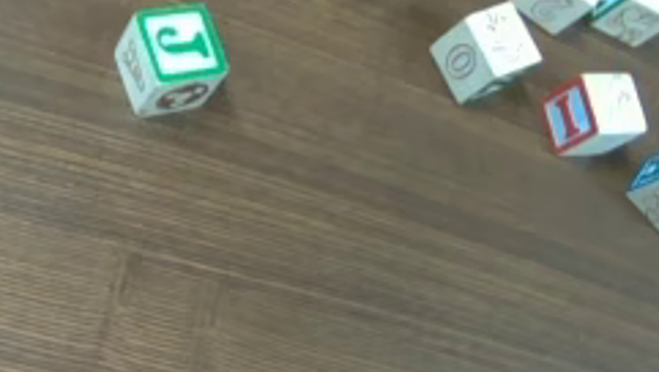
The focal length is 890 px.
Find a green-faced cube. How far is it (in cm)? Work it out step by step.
Position in the image: (170, 58)
Edges: (154, 9), (187, 108)
Apparent size = sqrt((187 - 154)^2 + (108 - 9)^2) = 104 px
True size ≈ 3.8 cm
Distance = focal length * true size / apparent size = 890 * 3.8 / 104 = 32.5 cm
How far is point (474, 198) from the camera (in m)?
0.393
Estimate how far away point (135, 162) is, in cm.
33.9
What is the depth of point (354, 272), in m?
0.360
